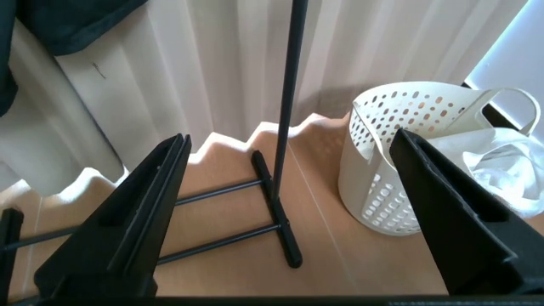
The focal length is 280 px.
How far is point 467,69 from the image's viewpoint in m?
1.130

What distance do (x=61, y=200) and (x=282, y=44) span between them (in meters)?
0.832

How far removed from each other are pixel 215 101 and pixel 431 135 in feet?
2.292

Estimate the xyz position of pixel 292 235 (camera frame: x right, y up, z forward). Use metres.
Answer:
(0.067, -0.242, 0.805)

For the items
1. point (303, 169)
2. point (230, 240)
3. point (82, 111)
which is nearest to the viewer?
point (82, 111)

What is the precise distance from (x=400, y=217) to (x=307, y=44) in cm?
53.1

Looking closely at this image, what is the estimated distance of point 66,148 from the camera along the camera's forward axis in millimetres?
802

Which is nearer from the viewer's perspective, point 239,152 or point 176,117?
point 176,117

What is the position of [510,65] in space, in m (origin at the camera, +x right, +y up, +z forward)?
(0.883, 0.312, 1.020)

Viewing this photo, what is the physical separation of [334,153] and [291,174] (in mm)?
195

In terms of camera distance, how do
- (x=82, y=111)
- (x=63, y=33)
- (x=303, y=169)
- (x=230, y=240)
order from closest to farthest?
(x=63, y=33), (x=82, y=111), (x=230, y=240), (x=303, y=169)

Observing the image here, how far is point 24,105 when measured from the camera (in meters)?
0.668

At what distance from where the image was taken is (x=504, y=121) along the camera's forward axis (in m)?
1.073

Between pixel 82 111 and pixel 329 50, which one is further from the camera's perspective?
pixel 329 50

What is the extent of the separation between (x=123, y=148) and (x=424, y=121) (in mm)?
933

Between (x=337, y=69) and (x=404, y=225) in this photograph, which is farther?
(x=337, y=69)

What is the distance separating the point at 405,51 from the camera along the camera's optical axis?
3.126 ft

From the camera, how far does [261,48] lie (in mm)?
785

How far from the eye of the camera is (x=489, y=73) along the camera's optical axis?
1094 mm

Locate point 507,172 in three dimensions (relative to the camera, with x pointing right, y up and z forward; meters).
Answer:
(0.510, -0.047, 0.595)

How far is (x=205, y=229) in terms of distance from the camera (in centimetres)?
82.9

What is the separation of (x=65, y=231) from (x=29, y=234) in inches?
4.25

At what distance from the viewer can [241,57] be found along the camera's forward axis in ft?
2.444
